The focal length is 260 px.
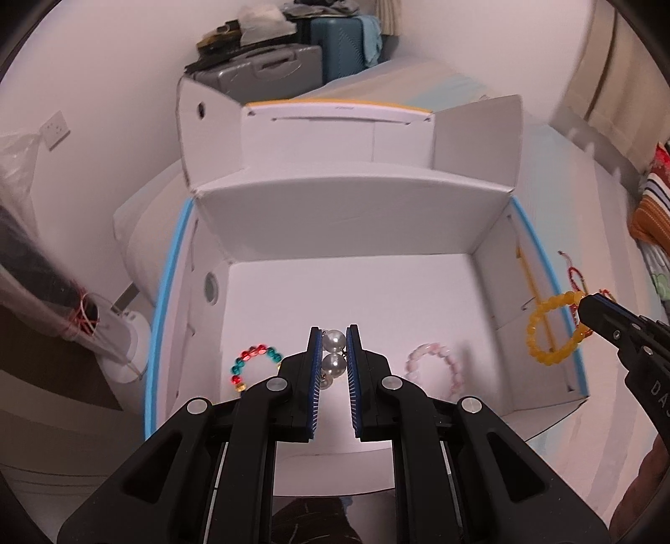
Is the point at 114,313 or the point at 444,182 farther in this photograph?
the point at 114,313

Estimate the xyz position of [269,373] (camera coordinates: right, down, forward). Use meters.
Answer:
(-0.064, 0.097, 0.241)

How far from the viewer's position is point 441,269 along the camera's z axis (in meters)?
0.308

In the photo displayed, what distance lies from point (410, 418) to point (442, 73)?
1237 mm

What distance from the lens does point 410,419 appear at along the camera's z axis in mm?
60

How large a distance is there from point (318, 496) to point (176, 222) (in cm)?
37.7

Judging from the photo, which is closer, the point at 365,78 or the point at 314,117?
the point at 314,117

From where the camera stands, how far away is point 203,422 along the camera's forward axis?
5.7 cm

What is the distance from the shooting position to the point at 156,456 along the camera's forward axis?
0.042m

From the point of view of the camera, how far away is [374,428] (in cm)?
6.4

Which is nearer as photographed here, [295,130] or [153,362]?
[153,362]

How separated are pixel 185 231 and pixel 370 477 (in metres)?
0.233

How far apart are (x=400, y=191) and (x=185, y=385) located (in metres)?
0.253

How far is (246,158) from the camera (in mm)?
393

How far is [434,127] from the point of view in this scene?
38.7cm

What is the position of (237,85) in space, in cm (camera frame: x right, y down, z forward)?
(-26.2, -52.2, 52.5)

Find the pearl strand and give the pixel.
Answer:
(334, 354)

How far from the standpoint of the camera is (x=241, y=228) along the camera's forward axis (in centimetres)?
25.2
